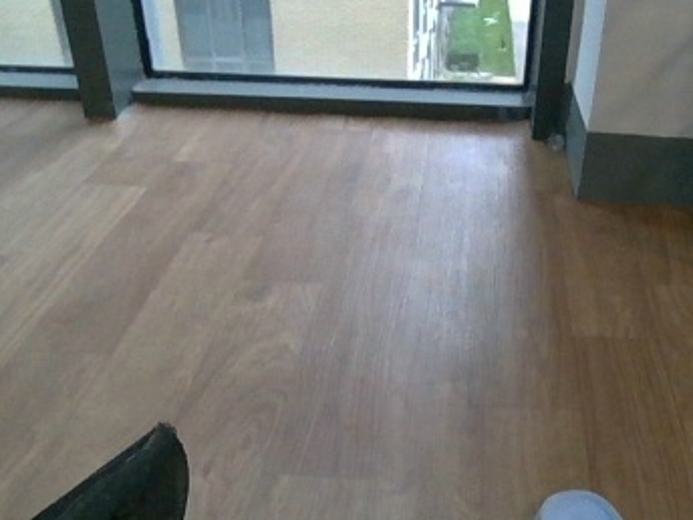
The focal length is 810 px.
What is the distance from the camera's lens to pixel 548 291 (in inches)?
40.19

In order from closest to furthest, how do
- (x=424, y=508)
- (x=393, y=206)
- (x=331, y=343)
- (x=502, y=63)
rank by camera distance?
1. (x=424, y=508)
2. (x=331, y=343)
3. (x=393, y=206)
4. (x=502, y=63)

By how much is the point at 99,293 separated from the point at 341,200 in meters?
0.400

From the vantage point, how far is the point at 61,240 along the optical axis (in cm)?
119.2

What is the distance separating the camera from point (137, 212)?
49.74 inches

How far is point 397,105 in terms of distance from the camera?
1.627 metres

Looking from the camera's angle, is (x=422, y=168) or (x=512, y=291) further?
(x=422, y=168)

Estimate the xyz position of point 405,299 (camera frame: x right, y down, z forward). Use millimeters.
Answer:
(77, 50, 1019)

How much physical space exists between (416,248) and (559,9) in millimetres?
567

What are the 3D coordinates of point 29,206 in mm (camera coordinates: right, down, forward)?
(-485, -81, 1296)

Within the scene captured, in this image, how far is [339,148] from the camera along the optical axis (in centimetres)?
147.0

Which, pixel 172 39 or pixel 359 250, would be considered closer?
pixel 359 250

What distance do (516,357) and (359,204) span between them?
0.453 metres

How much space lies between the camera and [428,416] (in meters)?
0.822

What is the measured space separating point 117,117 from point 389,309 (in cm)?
87.3

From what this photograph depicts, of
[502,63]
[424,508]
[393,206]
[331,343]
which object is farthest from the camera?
[502,63]

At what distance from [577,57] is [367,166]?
41.2cm

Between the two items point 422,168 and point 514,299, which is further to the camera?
point 422,168

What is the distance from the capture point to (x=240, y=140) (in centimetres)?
151.1

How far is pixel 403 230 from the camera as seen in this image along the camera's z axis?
3.882ft

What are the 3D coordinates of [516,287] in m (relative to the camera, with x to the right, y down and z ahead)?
(0.223, 0.036, 1.034)

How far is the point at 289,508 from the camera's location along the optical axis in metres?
0.726

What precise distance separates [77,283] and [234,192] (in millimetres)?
321
